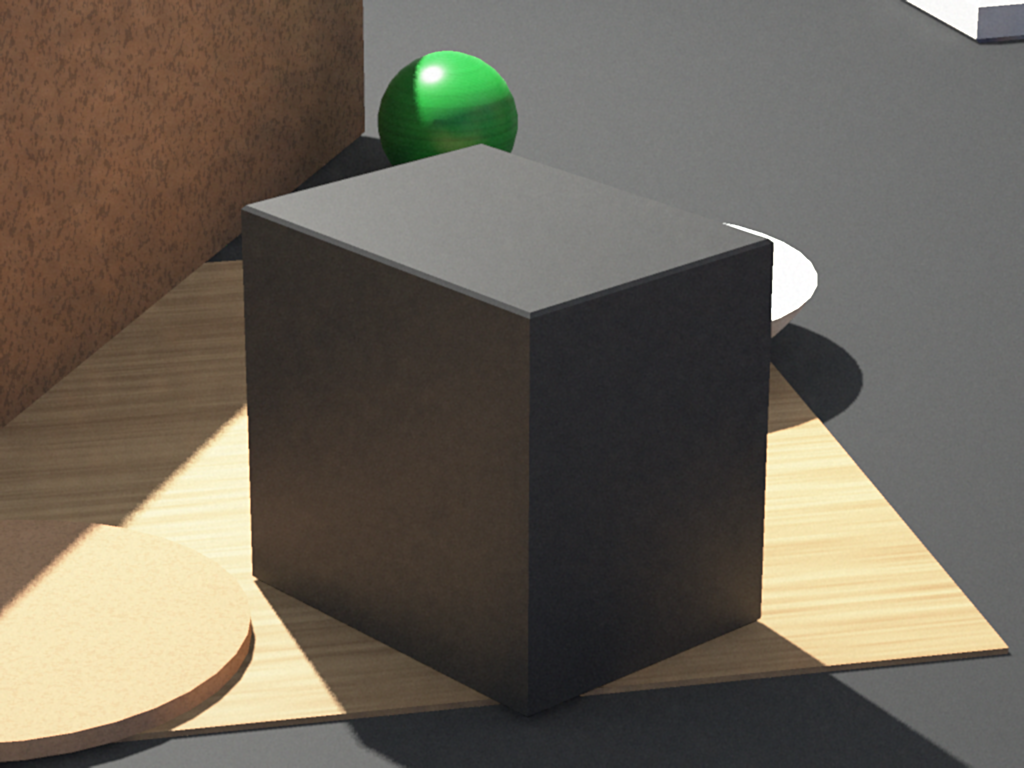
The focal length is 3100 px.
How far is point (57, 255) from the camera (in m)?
0.734
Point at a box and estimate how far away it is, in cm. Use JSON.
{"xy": [508, 419], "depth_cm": 56.3}
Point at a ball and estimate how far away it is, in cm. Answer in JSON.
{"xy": [445, 108], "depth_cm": 86.0}
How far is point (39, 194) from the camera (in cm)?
72.0
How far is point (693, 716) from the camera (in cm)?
58.6
